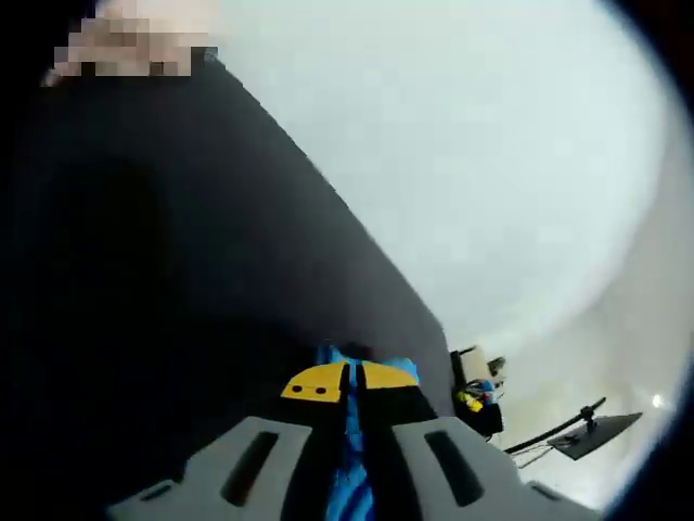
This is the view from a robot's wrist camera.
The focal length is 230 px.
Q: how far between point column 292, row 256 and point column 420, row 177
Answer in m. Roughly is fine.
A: About 0.28 m.
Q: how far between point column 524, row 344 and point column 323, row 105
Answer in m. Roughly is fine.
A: About 2.24 m.
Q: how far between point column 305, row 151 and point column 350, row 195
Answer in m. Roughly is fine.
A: About 0.11 m.
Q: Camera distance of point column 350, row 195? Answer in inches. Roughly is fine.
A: About 16 in.
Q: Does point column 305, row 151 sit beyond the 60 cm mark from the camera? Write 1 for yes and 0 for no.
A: 0
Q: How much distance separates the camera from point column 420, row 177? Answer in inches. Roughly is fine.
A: About 15 in.
